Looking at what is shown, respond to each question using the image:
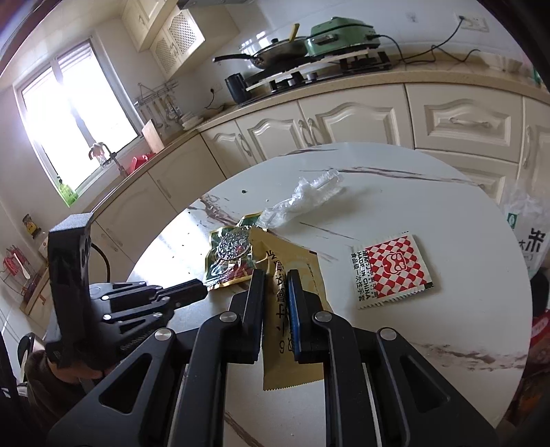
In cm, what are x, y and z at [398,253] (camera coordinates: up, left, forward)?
(-2.8, -11.0, 16.2)

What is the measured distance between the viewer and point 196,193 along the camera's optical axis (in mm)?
1304

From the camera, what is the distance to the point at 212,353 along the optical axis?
0.185ft

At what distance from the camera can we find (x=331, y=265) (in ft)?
0.61

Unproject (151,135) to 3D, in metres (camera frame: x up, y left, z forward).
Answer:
(0.587, 0.834, 1.202)

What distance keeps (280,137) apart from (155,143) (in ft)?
3.01

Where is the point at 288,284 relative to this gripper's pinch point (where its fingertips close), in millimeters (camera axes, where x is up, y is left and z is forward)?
(3, -7, -22)

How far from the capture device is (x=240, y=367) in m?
0.14

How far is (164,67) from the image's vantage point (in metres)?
1.30

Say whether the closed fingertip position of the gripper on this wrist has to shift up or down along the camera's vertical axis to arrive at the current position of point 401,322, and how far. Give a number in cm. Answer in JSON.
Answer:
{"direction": "down", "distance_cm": 3.6}

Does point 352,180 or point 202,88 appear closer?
point 352,180

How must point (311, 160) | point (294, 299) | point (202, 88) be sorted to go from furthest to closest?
point (202, 88), point (311, 160), point (294, 299)

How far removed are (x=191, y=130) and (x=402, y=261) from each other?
53.87 inches

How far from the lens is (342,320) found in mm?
74

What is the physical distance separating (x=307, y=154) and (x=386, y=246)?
261mm

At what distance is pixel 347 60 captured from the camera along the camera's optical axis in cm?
70.3

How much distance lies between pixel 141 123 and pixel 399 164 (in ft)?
6.14

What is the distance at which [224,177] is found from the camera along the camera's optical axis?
4.708ft

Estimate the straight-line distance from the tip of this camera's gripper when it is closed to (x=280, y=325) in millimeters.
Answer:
37

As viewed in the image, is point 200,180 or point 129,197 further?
point 200,180

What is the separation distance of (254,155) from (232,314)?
1078mm

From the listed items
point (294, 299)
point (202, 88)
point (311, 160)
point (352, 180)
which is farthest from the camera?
point (202, 88)

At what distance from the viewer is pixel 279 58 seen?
0.76 m

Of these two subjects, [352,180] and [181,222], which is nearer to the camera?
[352,180]

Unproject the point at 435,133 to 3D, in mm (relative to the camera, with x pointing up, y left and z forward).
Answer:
(265, -493, 463)

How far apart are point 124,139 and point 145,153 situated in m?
0.32

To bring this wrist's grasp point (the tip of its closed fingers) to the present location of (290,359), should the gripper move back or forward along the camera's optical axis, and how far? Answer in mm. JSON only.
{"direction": "back", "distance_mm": 44}
